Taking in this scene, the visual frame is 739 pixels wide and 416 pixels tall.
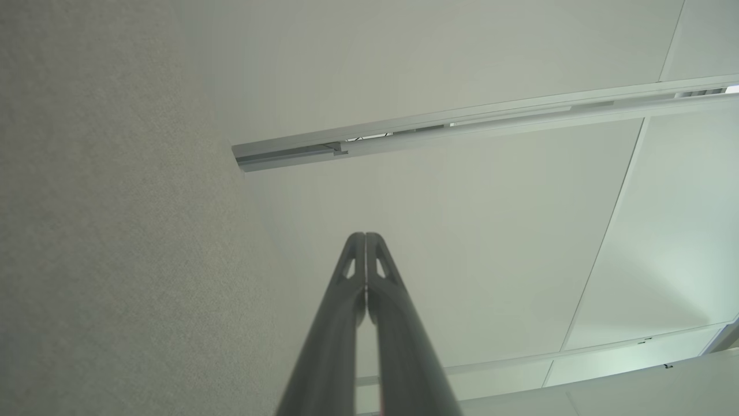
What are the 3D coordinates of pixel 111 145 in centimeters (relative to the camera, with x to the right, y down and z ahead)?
(-15.6, -3.4, 16.8)

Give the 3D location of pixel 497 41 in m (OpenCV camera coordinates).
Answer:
(0.209, -0.258, 0.454)

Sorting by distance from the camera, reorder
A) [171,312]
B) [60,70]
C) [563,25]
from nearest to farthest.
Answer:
[60,70] < [171,312] < [563,25]

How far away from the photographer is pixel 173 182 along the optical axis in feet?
0.722

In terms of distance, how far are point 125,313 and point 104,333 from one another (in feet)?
0.052

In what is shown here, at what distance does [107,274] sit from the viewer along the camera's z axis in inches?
6.06

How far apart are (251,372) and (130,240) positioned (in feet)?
0.645

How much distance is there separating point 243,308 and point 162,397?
0.123m

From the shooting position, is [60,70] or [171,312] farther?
[171,312]

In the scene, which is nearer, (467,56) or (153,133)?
(153,133)

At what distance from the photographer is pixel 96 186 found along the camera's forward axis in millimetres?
154

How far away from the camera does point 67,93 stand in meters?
0.143

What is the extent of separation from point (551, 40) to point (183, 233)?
577 mm

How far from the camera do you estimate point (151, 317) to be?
179mm

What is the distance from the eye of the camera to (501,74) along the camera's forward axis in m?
0.476

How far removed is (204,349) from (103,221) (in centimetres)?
13.0

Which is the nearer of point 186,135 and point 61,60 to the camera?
point 61,60

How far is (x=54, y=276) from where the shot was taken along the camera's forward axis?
126 mm

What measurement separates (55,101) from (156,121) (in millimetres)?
74

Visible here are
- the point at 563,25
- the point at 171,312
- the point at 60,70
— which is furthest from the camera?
the point at 563,25

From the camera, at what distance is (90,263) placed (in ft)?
0.474

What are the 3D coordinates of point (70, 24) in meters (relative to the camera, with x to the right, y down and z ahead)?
(-0.168, -0.100, 0.148)

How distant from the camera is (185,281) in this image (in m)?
0.216
